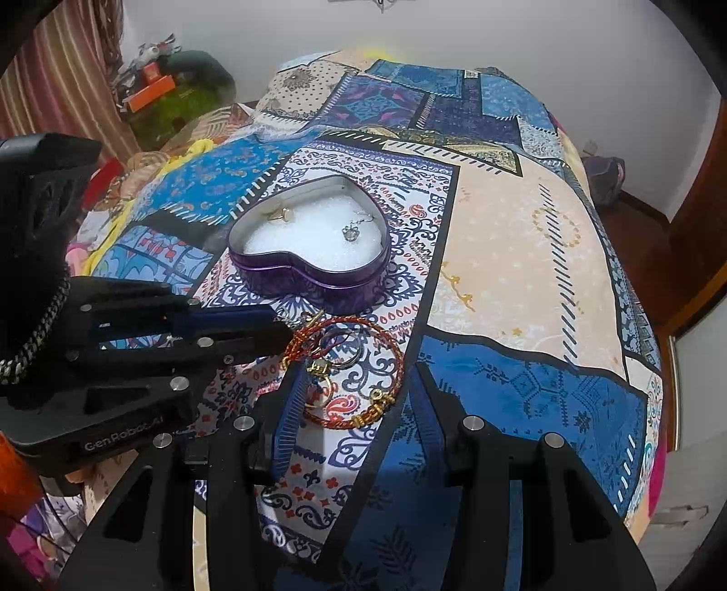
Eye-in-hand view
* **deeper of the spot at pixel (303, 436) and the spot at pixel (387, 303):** the spot at pixel (387, 303)
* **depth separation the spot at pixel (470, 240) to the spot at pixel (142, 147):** 1.02 m
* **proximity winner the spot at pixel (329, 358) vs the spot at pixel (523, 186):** the spot at pixel (329, 358)
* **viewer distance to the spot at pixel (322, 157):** 0.26 m
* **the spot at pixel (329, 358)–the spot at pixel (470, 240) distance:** 0.14 m
